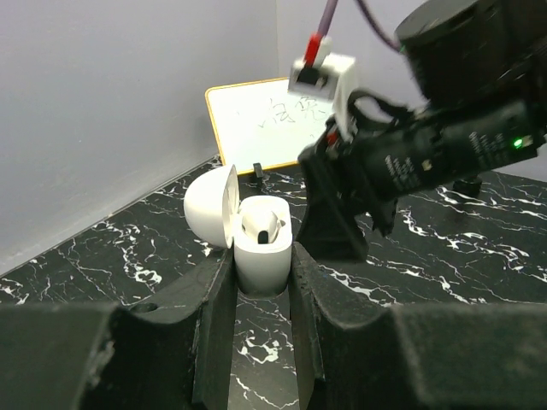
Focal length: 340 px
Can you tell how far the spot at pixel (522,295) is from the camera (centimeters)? 38.1
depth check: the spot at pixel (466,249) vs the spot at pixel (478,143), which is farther spot at pixel (466,249)
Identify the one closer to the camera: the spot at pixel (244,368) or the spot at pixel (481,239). spot at pixel (244,368)
